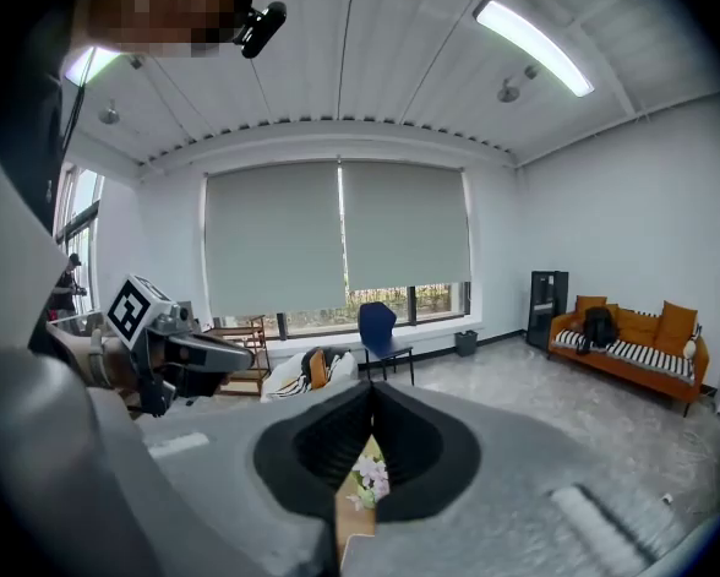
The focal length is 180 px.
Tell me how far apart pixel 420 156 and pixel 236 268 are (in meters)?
2.763

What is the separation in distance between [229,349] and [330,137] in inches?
95.46

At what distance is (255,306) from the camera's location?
209.9 cm

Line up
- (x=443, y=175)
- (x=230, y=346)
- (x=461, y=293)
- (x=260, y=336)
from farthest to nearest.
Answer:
(x=461, y=293) → (x=443, y=175) → (x=260, y=336) → (x=230, y=346)

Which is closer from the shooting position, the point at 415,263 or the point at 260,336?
the point at 260,336

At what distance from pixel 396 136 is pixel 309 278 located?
2020mm

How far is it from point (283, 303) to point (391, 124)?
100.77 inches

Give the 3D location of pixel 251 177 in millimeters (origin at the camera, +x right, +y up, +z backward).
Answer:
(-1376, 1399, -1959)

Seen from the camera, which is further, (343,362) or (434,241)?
(434,241)

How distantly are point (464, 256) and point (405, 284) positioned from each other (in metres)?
0.994

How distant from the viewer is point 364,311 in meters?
1.950

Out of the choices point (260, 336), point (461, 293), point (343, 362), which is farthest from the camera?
point (461, 293)

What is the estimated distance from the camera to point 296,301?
2.159 m

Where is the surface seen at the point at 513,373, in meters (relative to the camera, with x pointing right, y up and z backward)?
(1.678, -0.935, -1.556)

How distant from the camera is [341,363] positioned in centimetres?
160.0

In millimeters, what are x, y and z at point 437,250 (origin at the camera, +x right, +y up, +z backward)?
(1037, 511, -2328)

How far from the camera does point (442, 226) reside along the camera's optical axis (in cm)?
230.6

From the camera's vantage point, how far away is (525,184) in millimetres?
2101

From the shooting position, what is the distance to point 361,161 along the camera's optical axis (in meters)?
2.104

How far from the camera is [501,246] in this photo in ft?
7.444

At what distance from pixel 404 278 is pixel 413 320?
0.595 metres

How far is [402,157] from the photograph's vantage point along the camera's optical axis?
2.094m

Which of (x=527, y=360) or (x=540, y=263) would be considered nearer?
(x=527, y=360)
